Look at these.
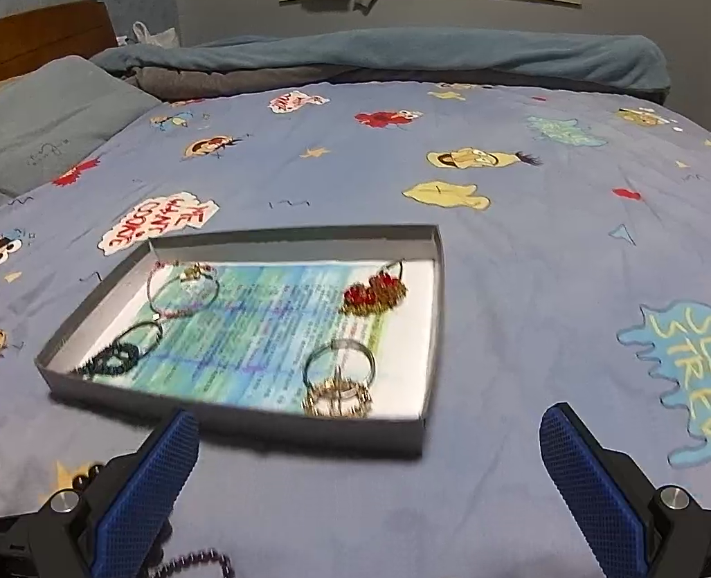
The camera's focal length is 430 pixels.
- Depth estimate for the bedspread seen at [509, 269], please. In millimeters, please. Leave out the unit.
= 338
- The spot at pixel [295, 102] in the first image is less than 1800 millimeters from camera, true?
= yes
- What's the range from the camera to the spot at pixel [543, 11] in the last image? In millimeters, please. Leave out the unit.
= 1749
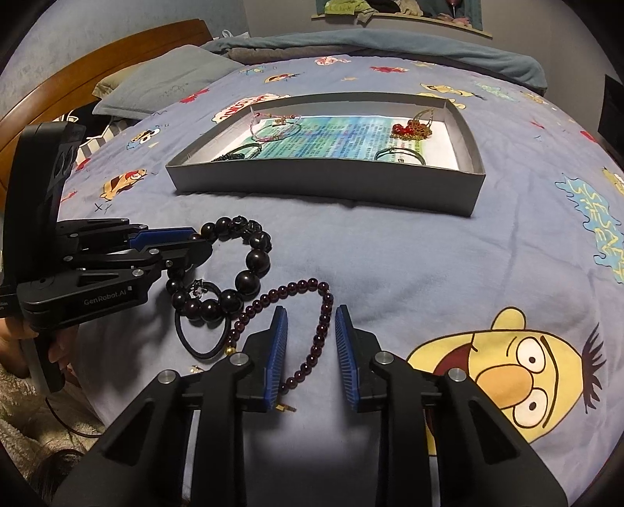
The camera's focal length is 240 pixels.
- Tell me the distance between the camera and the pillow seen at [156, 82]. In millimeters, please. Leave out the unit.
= 629
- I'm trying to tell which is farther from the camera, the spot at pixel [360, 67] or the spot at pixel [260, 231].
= spot at pixel [360, 67]
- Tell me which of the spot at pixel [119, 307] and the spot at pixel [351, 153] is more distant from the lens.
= spot at pixel [351, 153]
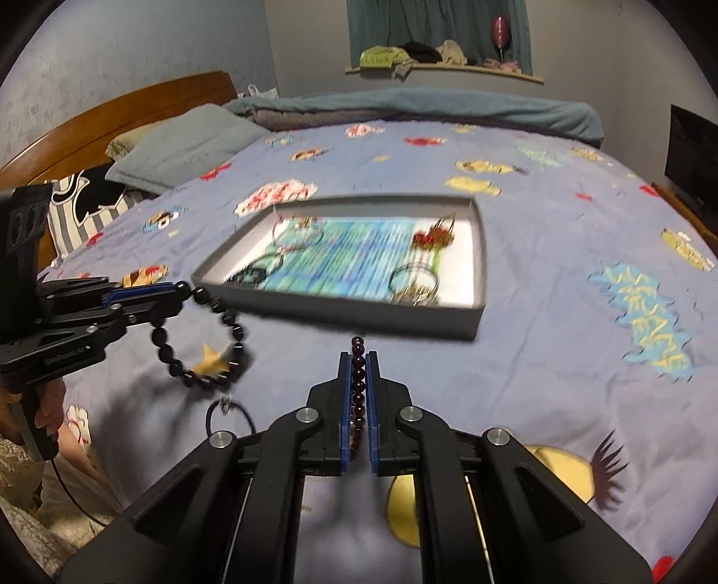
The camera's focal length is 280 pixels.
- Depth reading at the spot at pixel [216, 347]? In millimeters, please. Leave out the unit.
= 232
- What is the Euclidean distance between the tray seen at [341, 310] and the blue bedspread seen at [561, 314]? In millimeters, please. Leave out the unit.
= 191
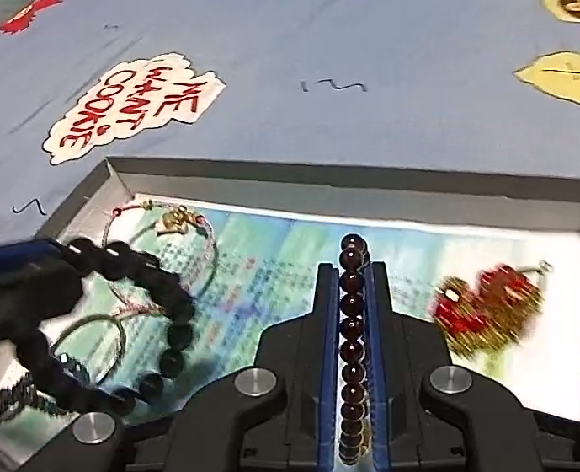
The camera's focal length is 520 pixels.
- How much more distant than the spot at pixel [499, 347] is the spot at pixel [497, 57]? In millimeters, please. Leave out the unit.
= 143
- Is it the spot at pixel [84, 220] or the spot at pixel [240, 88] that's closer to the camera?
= spot at pixel [84, 220]
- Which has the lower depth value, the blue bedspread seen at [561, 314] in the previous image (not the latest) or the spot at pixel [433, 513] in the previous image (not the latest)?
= spot at pixel [433, 513] in the previous image (not the latest)
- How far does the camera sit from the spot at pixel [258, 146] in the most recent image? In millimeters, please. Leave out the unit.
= 343
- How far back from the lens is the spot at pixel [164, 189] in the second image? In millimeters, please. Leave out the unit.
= 251
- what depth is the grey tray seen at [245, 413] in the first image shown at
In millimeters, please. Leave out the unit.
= 212
